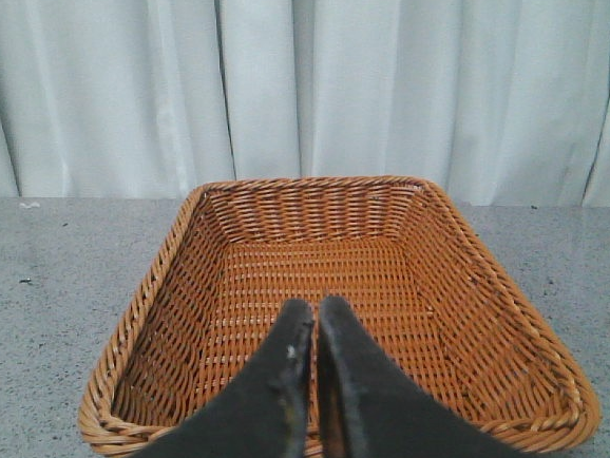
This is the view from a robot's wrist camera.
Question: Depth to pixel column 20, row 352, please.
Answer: Approx. 38.4 centimetres

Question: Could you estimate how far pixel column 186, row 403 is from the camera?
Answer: Approx. 31.7 centimetres

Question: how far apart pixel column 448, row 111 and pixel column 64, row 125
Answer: Approx. 45.4 centimetres

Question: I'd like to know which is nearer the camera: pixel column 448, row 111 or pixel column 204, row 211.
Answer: Pixel column 204, row 211

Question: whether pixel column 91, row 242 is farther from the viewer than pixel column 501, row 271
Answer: Yes

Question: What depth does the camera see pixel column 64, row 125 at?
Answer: Approx. 62.6 centimetres

